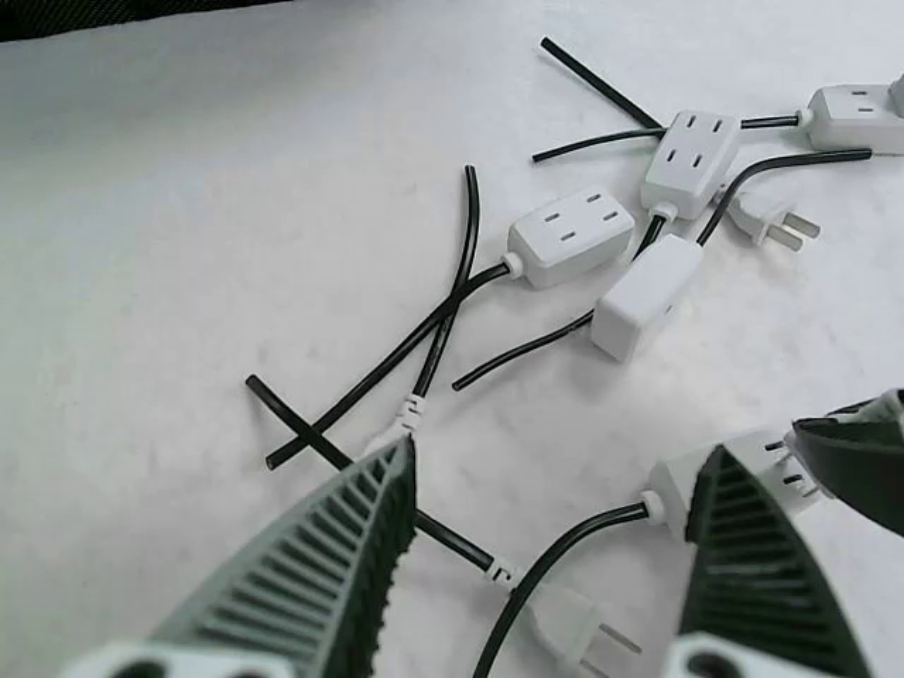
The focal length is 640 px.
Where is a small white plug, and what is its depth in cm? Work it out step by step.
Location: (760, 215)
Edges: (769, 238), (779, 198)
Apparent size = √((779 - 769)² + (238 - 198)²) = 41 px
Actual size ≈ 1.7 cm
Depth = focal length · actual size / apparent size = 640 · 1.7 / 41 = 26.5 cm
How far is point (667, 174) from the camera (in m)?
0.258
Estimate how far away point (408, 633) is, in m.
0.192
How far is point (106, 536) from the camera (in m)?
0.208
